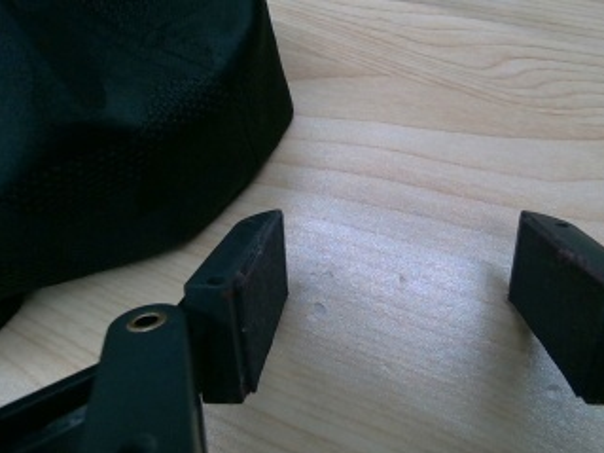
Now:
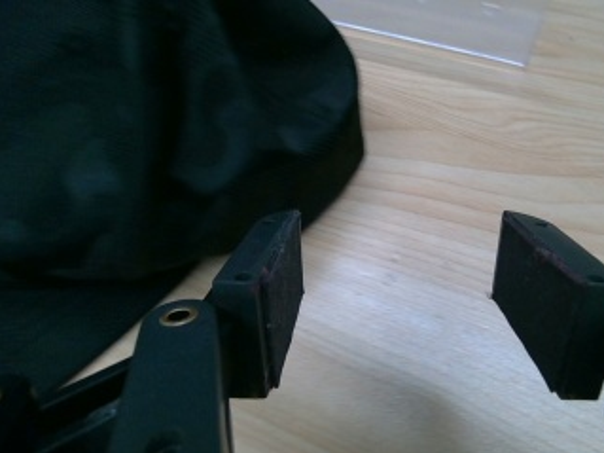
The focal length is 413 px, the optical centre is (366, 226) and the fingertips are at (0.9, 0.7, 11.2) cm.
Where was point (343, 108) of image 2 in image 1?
[231, 48]
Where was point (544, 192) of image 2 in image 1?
[548, 164]
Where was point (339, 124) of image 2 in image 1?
[223, 73]
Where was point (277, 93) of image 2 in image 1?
[116, 20]
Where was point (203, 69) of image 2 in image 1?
out of view
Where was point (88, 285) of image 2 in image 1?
out of view
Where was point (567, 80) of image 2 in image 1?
[578, 0]
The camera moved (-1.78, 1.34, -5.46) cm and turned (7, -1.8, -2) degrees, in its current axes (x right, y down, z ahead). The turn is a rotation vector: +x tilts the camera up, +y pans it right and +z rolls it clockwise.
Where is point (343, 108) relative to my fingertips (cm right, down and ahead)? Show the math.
Same point in image 1: (231, 48)
Lens distortion: small
With the camera's turn undone = (231, 48) rotated by (-7, 1.8, 2) degrees = (256, 102)
Shift in x = 256 − 343 = -87 px
Pixels from centre = 256 − 366 = -110 px
Depth = (focal length × move right − pixels from centre × move ahead) ÷ shift = (413 × (-1.78) − (-110) × (-5.46)) ÷ (-87) = (-735.14 − 600.6) ÷ (-87) = -1335.74 ÷ (-87) = 15.4 cm
Right of the camera = (x − centre x) × depth ÷ focal length = (343 − 366) × 15.4 ÷ 413 = -0.9 cm
Down from the camera = (y − centre y) × depth ÷ focal length = (108 − 226) × 15.4 ÷ 413 = -4.4 cm
Offset = (right, down, depth) − fingertips = (-0.9, -4.4, 15.4) − (0.9, 0.7, 11.2) = (-1.8, -5.1, 4.2) cm
Between the fingers? no
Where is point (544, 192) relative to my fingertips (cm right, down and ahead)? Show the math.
Same point in image 1: (548, 164)
Lens distortion: small
With the camera's turn undone = (548, 164) rotated by (-7, 1.8, 2) degrees = (563, 221)
Shift in y = 221 − 192 = 29 px
Pixels from centre = 221 − 226 = -5 px
Depth = (focal length × move down − pixels from centre × move ahead) ÷ shift = (413 × 1.34 − (-5) × (-5.46)) ÷ 29 = (553.42 − 27.3) ÷ 29 = 526.12 ÷ 29 = 18.1 cm
Right of the camera = (x − centre x) × depth ÷ focal length = (544 − 366) × 18.1 ÷ 413 = 7.8 cm
Down from the camera = (y − centre y) × depth ÷ focal length = (192 − 226) × 18.1 ÷ 413 = -1.5 cm
Offset = (right, down, depth) − fingertips = (7.8, -1.5, 18.1) − (0.9, 0.7, 11.2) = (6.9, -2.2, 6.9) cm
Between the fingers? no
